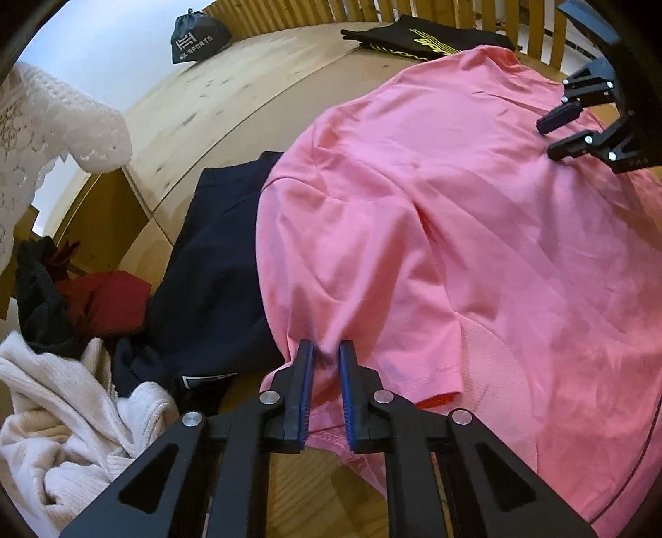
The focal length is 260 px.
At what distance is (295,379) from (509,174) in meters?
0.194

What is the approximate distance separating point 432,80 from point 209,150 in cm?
32.0

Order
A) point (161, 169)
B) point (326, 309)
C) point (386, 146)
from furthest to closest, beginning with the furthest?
point (161, 169) > point (386, 146) > point (326, 309)

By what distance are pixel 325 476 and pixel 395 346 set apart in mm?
108

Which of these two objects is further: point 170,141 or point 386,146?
point 170,141

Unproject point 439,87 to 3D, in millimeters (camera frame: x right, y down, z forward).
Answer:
(121, -211, 199)

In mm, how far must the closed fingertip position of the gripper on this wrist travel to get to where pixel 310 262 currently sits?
46

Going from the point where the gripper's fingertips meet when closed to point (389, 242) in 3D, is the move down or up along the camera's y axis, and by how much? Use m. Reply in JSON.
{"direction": "up", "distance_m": 0.056}

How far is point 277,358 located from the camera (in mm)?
147

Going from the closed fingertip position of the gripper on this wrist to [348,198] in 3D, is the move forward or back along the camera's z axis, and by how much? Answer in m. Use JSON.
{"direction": "forward", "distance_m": 0.032}

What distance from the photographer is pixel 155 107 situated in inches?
24.33

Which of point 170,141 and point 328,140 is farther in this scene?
point 170,141

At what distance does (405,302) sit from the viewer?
13.0 centimetres

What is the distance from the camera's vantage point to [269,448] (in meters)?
0.063

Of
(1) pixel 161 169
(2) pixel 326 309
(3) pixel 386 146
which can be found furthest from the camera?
(1) pixel 161 169

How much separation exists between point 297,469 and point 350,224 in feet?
0.566

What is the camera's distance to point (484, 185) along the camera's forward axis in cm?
14.0

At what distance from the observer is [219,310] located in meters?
0.161

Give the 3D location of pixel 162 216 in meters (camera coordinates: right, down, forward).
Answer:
(-0.224, -0.087, 0.282)

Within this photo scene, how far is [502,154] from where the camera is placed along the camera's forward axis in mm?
148

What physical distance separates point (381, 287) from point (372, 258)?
16 mm

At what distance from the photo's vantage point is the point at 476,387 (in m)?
0.111

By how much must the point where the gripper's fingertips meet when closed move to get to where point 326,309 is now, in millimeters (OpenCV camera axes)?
(-1, -20, -5)

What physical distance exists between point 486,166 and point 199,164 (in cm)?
35.8

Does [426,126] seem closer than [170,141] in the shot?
Yes

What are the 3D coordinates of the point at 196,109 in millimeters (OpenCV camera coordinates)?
(-305, -393, 428)

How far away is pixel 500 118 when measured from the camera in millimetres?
162
